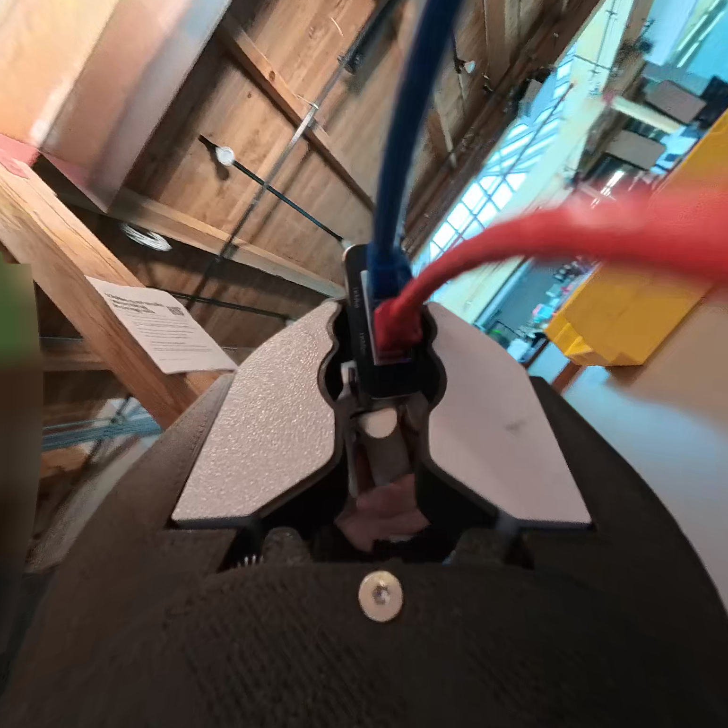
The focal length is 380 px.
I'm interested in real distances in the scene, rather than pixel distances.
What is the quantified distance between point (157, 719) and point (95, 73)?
7.317 feet

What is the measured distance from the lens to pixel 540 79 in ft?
14.315

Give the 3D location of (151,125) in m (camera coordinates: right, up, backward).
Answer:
(-0.798, 0.908, -1.402)

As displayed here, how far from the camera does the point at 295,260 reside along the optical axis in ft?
14.771

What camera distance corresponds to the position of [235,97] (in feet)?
8.657

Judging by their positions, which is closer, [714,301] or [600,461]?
[600,461]

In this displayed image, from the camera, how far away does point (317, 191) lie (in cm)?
393.0

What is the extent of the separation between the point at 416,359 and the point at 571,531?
0.067 m

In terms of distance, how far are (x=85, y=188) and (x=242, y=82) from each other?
5.659ft

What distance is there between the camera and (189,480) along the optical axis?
7.2 cm

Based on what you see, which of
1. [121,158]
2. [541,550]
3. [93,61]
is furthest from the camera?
[93,61]

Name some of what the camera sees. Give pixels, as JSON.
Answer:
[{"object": "red cord", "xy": [615, 230]}, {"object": "blue cord", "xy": [394, 123]}]

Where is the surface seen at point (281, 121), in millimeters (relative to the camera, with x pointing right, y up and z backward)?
(-683, 2030, -3028)

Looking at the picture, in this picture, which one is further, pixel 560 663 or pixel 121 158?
pixel 121 158

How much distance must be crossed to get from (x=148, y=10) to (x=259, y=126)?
5.184 feet

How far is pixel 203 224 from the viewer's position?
10.014 feet

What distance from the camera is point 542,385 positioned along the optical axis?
3.52 inches

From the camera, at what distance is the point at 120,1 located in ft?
4.799
